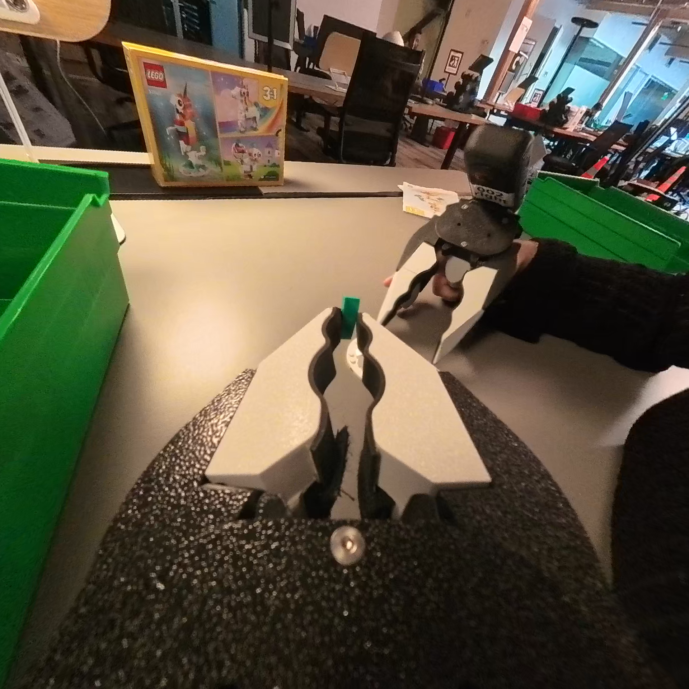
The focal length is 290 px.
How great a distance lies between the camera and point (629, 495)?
0.211 m

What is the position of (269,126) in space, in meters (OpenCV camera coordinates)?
(-0.113, -0.328, 0.435)

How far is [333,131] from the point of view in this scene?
2044mm

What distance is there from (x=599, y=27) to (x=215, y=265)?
7867mm

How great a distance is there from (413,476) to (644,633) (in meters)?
0.202

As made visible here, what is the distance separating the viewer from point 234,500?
60 mm

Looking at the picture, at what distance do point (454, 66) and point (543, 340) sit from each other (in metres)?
6.687

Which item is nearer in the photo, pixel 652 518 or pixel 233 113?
pixel 652 518

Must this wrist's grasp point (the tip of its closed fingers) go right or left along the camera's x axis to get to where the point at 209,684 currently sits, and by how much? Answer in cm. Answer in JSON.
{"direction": "left", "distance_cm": 1.7}

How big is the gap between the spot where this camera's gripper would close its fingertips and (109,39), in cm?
222.5

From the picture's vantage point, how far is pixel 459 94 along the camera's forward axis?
287.2cm

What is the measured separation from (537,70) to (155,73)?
7300 mm

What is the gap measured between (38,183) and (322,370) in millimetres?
238

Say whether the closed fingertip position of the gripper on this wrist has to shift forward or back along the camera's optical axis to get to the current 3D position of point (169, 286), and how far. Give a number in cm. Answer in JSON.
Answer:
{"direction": "forward", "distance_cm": 12.9}

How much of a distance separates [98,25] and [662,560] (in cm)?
57.5

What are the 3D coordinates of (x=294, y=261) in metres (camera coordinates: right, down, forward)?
(-0.062, -0.103, 0.357)

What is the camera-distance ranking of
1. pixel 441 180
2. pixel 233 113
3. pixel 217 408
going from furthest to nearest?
pixel 441 180, pixel 233 113, pixel 217 408

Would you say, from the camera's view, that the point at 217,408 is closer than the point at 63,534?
Yes

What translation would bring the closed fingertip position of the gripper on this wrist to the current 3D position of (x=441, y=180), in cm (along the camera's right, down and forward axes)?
(25.6, -41.8, 61.3)

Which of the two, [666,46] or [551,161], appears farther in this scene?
[666,46]

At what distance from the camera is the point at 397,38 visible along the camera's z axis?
2.391 metres

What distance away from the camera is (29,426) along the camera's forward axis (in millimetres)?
117

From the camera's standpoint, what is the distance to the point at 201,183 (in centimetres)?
43.4

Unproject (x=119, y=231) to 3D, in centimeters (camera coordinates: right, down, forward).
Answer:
(-24.6, -12.3, 31.6)

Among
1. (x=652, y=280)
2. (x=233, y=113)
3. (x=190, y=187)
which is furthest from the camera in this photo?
(x=190, y=187)

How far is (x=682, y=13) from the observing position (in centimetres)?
420.0

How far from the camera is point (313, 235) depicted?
1.352 ft
